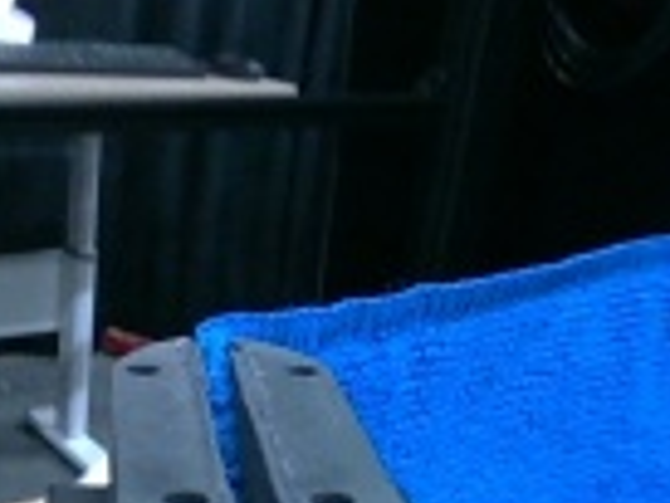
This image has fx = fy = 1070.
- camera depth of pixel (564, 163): 1.6 m
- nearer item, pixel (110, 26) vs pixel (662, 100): pixel (662, 100)
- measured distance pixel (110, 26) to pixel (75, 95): 1.1 m
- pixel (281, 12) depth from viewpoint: 2.6 m
